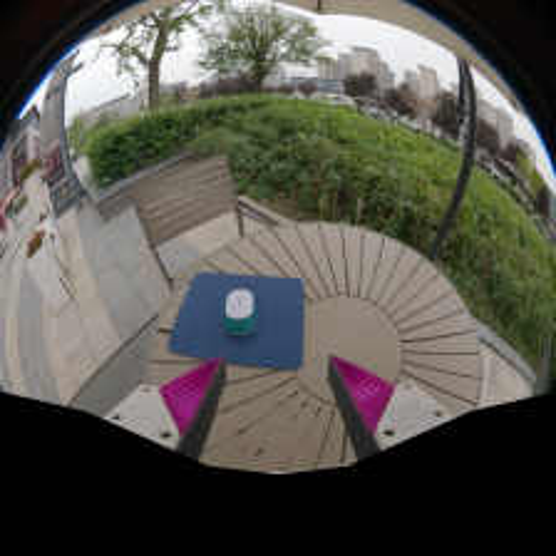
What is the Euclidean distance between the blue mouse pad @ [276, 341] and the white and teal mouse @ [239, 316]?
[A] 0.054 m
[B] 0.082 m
B

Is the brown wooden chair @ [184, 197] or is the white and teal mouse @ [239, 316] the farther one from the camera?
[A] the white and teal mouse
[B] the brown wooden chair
B

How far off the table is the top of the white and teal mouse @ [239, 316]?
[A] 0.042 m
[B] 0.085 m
A

